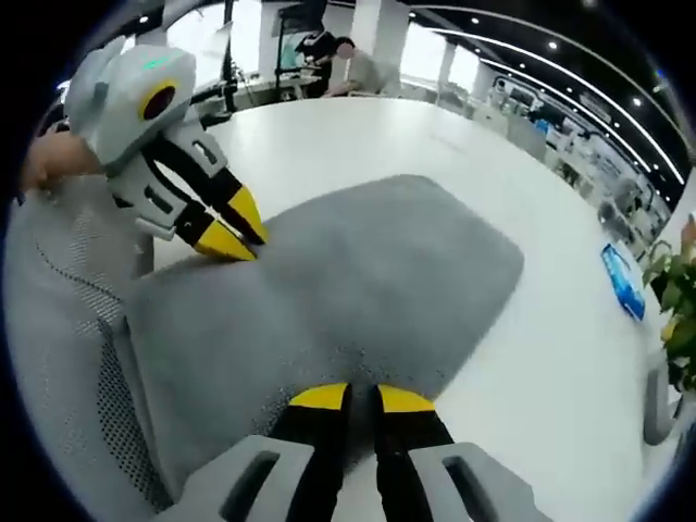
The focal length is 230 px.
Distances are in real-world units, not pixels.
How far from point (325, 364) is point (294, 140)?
1.210 feet

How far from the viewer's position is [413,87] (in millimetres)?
2089

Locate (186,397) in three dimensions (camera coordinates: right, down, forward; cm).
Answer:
(-9.7, 7.0, 9.0)

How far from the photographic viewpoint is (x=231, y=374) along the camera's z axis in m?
0.105

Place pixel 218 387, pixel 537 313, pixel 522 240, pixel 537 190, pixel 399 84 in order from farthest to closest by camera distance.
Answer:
pixel 399 84 > pixel 537 190 > pixel 522 240 > pixel 537 313 > pixel 218 387

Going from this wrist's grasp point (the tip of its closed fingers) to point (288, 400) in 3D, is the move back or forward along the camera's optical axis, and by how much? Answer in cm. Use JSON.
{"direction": "back", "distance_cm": 2.5}

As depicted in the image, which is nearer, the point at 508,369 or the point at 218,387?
the point at 218,387

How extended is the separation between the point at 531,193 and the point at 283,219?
48.9cm

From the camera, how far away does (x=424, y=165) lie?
12.76 inches

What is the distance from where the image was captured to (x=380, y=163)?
30.4 centimetres

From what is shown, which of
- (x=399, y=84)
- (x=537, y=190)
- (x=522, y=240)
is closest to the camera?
(x=522, y=240)

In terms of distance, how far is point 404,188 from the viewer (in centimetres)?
25.3

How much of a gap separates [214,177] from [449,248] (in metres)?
0.205

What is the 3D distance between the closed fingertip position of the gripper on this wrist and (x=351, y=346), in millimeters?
20

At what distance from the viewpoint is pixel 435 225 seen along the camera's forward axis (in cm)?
21.5

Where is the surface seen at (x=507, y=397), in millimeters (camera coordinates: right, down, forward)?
(109, 88, 122)

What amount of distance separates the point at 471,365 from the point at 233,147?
1.488 ft

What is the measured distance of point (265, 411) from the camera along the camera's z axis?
0.316ft

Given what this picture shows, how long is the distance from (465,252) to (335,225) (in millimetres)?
123

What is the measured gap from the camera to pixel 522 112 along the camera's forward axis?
2.709m

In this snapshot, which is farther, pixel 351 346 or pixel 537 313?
pixel 537 313

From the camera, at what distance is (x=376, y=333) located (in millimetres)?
135

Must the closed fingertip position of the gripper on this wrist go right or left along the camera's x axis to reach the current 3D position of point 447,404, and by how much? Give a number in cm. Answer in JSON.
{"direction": "right", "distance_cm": 4.6}

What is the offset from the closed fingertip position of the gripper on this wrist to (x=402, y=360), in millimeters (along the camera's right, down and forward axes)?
(16, -5, -1)

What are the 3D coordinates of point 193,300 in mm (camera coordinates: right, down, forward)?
(-116, 18, 132)

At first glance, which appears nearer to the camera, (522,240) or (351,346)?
(351,346)

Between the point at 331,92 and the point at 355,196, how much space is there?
7.247 feet
